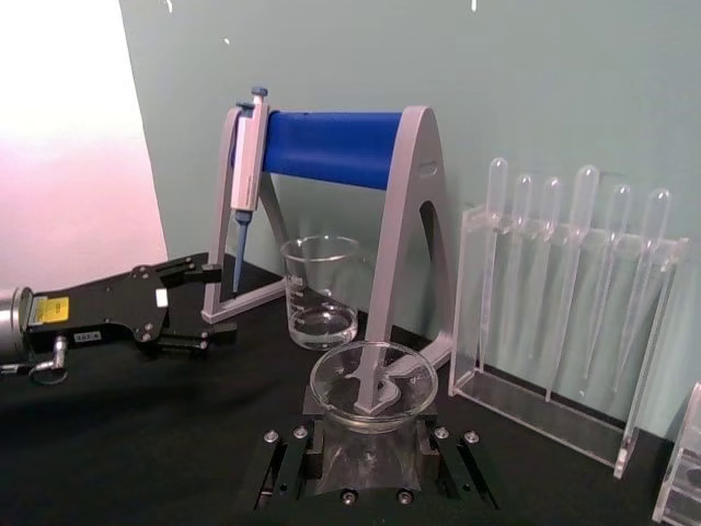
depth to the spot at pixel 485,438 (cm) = 37
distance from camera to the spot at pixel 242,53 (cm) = 64
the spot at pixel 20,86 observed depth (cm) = 80
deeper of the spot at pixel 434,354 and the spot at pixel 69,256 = spot at pixel 69,256
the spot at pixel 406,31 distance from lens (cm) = 44
